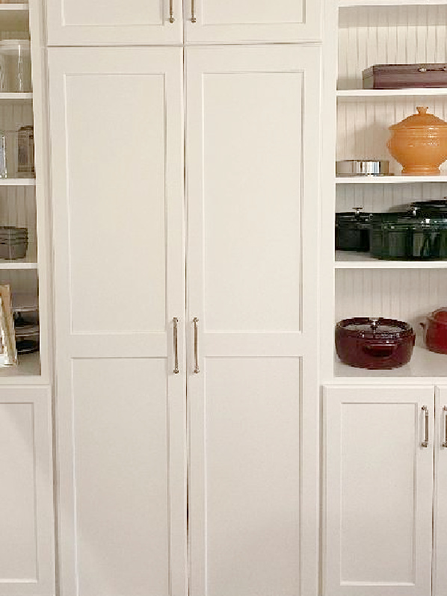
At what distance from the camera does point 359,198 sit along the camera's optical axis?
3167 millimetres

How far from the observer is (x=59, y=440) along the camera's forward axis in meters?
2.77

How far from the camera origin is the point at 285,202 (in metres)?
2.65

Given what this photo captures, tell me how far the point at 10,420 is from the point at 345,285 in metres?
1.30

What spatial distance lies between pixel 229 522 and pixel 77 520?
50cm

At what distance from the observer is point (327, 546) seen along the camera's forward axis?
284 cm

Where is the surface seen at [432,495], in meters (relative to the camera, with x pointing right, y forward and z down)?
(0.68, 2.83, 0.64)

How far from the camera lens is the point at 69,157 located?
2618 mm

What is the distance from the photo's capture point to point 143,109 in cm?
259

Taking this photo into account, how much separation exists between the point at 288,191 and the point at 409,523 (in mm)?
1160

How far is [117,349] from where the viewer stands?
2718 mm

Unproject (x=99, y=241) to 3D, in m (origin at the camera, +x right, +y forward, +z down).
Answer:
(-0.39, 2.66, -0.18)

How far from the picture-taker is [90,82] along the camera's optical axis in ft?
8.45

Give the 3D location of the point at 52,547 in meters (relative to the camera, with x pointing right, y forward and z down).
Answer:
(-0.57, 2.83, 0.82)

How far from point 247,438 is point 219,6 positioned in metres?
1.37

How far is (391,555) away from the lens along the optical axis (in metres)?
2.86

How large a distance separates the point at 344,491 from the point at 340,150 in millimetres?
1217

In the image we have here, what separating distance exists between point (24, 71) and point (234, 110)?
718mm
